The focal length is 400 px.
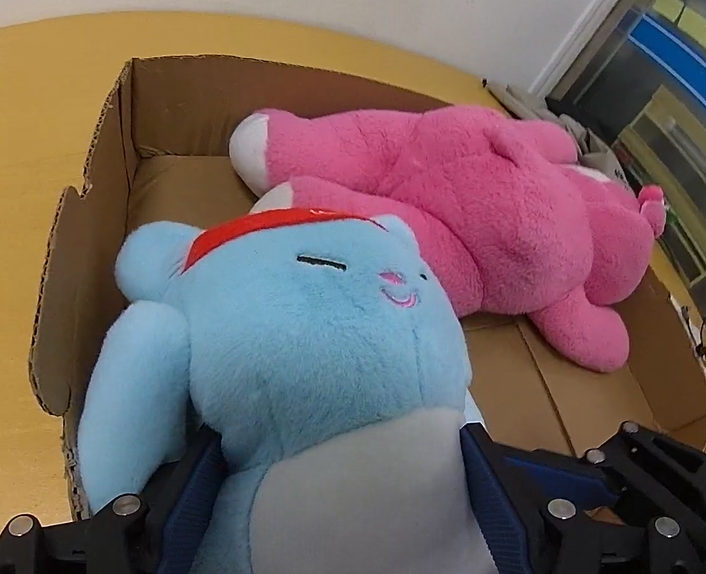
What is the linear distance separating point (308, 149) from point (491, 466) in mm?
190

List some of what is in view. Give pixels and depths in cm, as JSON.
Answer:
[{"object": "open cardboard box", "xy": [115, 137], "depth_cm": 16.9}, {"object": "pink plush bear", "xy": [482, 215], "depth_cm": 20.2}, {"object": "light blue plush toy", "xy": [308, 356], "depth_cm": 9.1}]

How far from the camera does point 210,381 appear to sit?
90mm

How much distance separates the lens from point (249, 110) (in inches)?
9.82

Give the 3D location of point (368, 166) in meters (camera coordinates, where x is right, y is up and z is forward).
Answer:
(0.009, 0.071, 0.224)

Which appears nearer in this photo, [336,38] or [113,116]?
[113,116]

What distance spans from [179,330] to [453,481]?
0.081 metres

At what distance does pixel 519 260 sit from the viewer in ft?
0.687

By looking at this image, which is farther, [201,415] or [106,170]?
[106,170]

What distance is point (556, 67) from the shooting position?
82.1 centimetres

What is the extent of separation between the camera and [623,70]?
74.5cm

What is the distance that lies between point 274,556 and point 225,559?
0.042ft

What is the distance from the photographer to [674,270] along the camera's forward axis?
687mm

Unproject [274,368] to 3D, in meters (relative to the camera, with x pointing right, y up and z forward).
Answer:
(-0.018, -0.019, 0.089)

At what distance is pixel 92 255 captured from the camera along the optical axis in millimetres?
127

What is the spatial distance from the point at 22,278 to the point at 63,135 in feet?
0.494

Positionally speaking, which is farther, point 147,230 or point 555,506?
point 147,230

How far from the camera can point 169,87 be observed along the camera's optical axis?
0.210m
